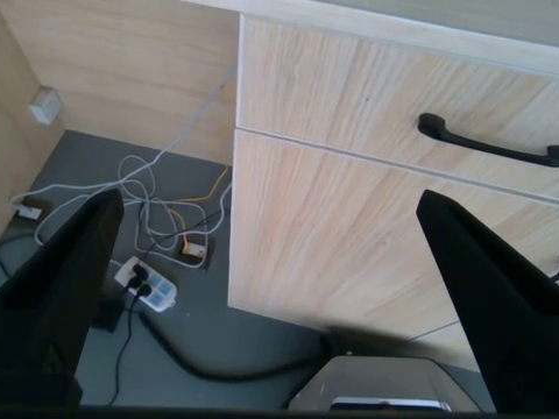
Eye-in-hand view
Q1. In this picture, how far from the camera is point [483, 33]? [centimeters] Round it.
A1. 26 centimeters

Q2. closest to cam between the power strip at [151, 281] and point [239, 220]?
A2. point [239, 220]

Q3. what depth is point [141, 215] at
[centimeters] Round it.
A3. 108 centimeters

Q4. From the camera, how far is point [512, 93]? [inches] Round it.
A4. 12 inches

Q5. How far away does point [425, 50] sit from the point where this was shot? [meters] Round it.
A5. 0.28 meters

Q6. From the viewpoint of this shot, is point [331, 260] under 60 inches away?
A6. yep

